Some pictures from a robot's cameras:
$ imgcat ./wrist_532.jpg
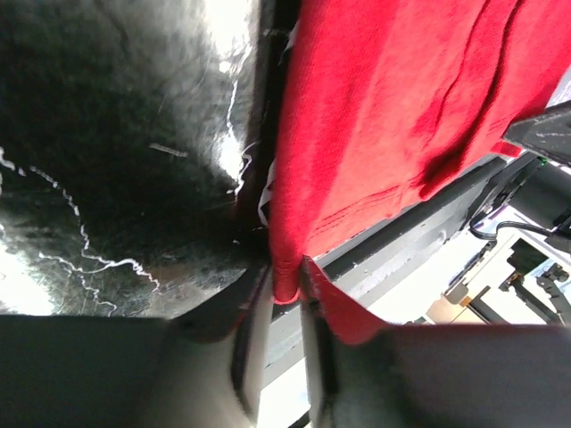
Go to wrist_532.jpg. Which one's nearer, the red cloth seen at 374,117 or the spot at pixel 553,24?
The red cloth seen at 374,117, it seems.

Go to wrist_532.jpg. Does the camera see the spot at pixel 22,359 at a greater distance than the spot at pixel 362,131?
No

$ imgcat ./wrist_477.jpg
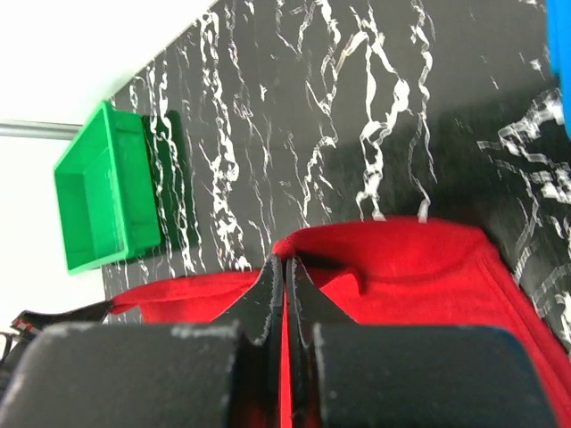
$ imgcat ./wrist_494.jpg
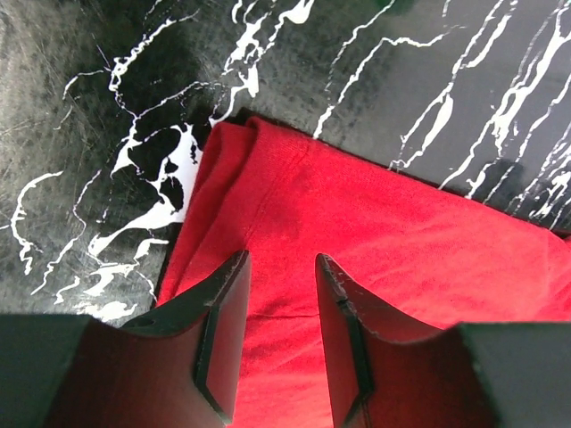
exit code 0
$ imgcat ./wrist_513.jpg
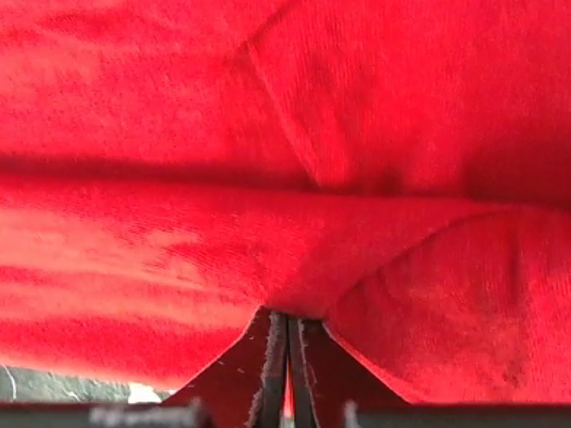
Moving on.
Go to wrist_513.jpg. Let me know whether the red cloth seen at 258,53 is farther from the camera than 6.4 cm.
Yes

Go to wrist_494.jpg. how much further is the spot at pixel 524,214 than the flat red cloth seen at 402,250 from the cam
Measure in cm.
by 6.8 cm

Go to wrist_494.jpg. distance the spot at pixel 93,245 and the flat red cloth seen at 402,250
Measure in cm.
Around 16.4 cm, point to point.

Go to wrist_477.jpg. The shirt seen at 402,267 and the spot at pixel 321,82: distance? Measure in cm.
Roughly 17.7 cm.

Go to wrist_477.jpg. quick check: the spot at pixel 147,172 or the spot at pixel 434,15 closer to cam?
The spot at pixel 434,15 is closer to the camera.

